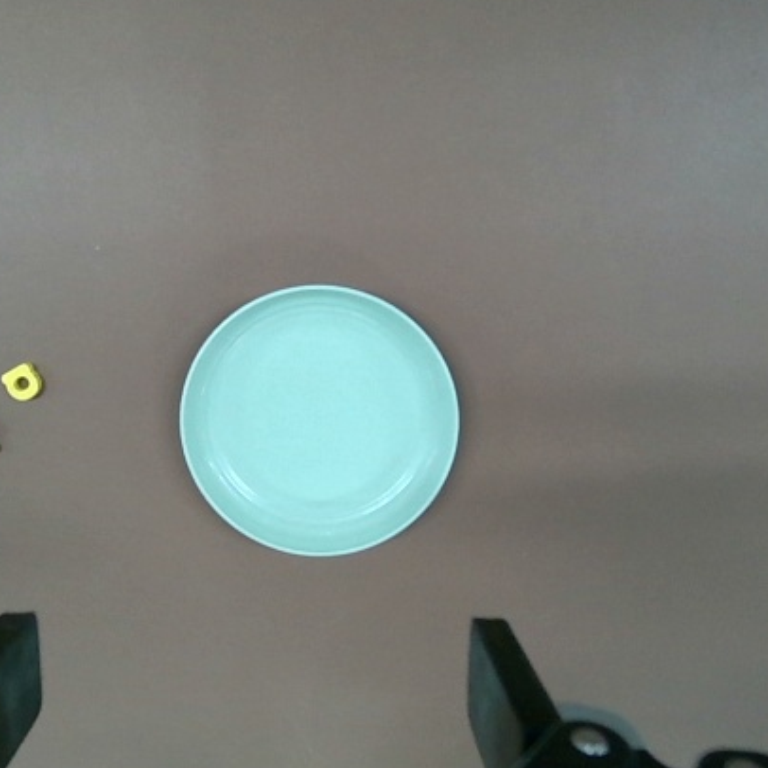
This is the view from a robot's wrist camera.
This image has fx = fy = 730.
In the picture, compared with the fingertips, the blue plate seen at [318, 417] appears higher.
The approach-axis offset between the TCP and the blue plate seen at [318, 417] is 37.9 cm.
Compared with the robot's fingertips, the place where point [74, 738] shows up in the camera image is lower.
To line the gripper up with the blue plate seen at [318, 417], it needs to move 2.1 cm to the right.
